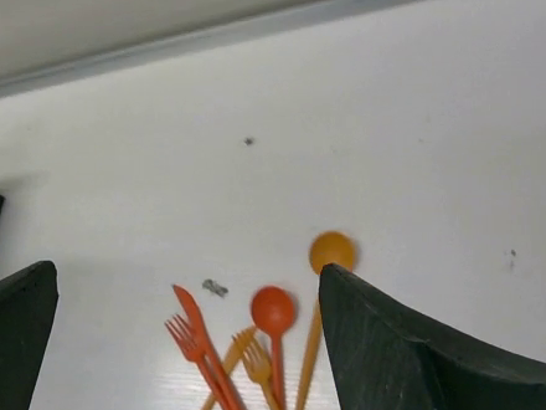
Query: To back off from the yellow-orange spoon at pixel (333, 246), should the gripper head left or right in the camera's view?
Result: Left.
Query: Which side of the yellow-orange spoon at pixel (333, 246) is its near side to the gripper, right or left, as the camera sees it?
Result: Left.
